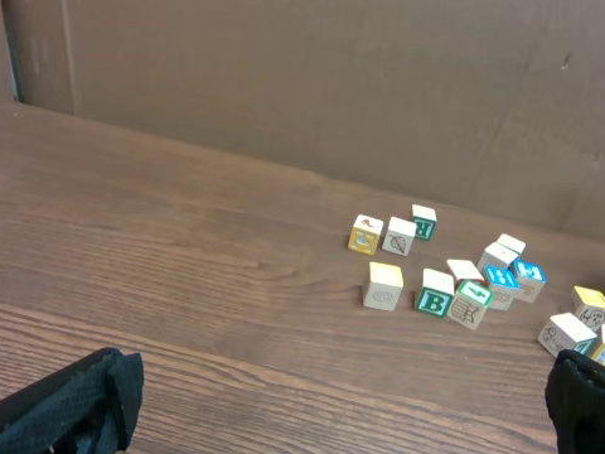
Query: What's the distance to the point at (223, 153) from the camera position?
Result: 62.9 centimetres
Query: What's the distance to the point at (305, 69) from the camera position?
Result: 58.3 centimetres
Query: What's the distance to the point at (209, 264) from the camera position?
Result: 39.4 centimetres
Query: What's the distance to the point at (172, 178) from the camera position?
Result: 53.1 centimetres
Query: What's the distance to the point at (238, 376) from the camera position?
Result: 29.1 centimetres
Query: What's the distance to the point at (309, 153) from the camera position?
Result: 64.1 centimetres
